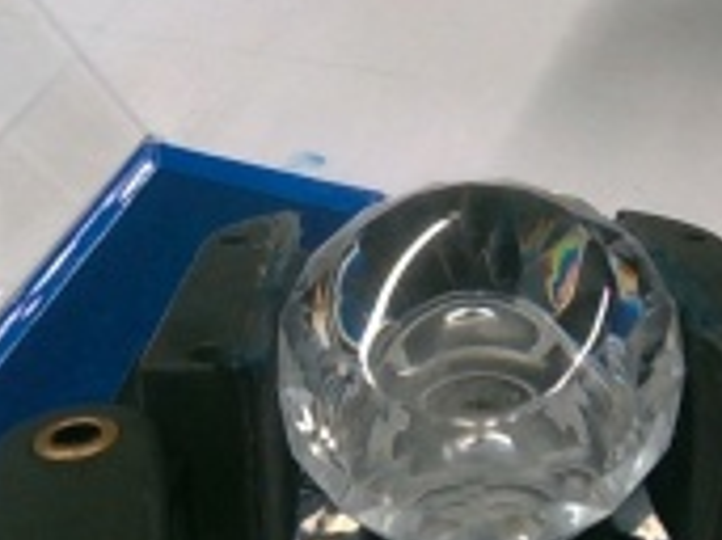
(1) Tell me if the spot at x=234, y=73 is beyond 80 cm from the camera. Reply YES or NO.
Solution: NO
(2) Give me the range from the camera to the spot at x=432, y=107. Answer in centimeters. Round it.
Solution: 31 cm
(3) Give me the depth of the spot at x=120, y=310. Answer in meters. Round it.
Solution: 0.25 m
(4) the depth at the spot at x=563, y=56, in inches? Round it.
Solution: 12 in
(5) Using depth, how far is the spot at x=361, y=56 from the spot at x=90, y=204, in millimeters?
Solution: 110 mm
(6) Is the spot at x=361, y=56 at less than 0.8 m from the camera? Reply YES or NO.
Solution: YES
